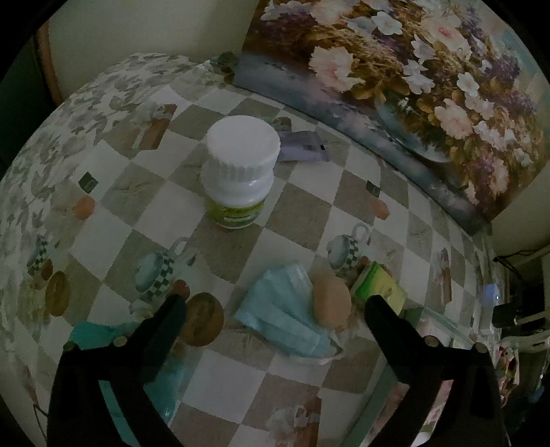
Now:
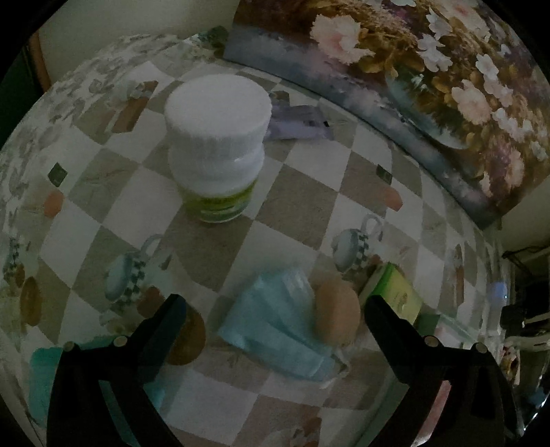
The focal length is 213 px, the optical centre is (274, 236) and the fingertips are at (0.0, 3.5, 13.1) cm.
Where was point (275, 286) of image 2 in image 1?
[281, 278]
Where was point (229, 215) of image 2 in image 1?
[245, 222]
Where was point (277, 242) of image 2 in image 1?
[282, 245]
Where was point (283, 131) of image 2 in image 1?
[286, 154]
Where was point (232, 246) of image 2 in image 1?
[246, 247]
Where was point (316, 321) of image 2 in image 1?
[314, 307]
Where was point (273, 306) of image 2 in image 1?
[280, 294]
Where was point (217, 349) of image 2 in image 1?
[233, 331]
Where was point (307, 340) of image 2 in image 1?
[307, 321]
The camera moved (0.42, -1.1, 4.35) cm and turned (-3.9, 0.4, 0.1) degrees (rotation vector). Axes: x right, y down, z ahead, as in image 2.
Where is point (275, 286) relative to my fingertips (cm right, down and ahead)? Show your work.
In image 1: (281, 278)
Lens distortion: small
With the camera's turn undone = (281, 278) rotated by (3.9, -0.4, -0.1) degrees = (280, 263)
Parallax in y = 263 − 286 = -23 px
Pixels from centre = 263 − 236 = 27 px
Depth = (focal length × move down − pixels from centre × move ahead) ÷ parallax = (213 × (-1.1) − 27 × 4.35) ÷ (-23) = (-234.3 − 117.45) ÷ (-23) = -351.75 ÷ (-23) = 15.3 cm
Right of the camera = (x − centre x) × depth ÷ focal length = (275 − 274) × 15.3 ÷ 213 = 0.1 cm
Down from the camera = (y − centre y) × depth ÷ focal length = (286 − 236) × 15.3 ÷ 213 = 3.6 cm
Offset = (right, down, depth) − fingertips = (0.1, 3.6, 15.3) − (0.0, 3.5, 13.1) = (0.1, 0.1, 2.2) cm
Between the fingers? no
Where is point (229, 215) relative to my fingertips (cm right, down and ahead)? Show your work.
In image 1: (245, 222)
Lens distortion: small
With the camera's turn undone = (245, 222) rotated by (3.9, -0.4, -0.1) degrees = (243, 207)
Parallax in x = 243 − 229 = 14 px
Pixels from centre = 243 − 274 = -31 px
Depth = (focal length × move right − pixels from centre × move ahead) ÷ parallax = (213 × 0.42 − (-31) × 4.35) ÷ 14 = (89.46 − (-134.85)) ÷ 14 = 224.31 ÷ 14 = 16.0 cm
Right of the camera = (x − centre x) × depth ÷ focal length = (229 − 274) × 16.0 ÷ 213 = -3.4 cm
Down from the camera = (y − centre y) × depth ÷ focal length = (215 − 236) × 16.0 ÷ 213 = -1.6 cm
Offset = (right, down, depth) − fingertips = (-3.4, -1.6, 16.0) − (0.0, 3.5, 13.1) = (-3.4, -5.1, 2.9) cm
Between the fingers? no
